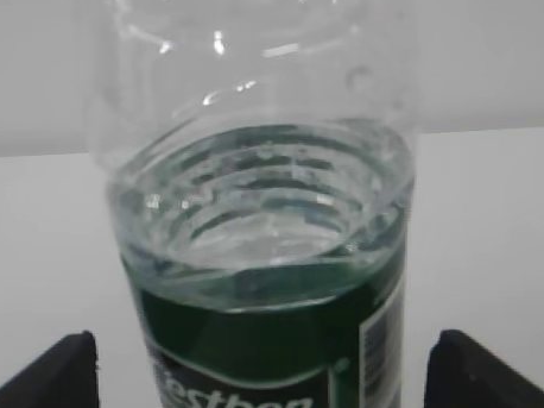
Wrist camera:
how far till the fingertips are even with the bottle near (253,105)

about 25.3cm

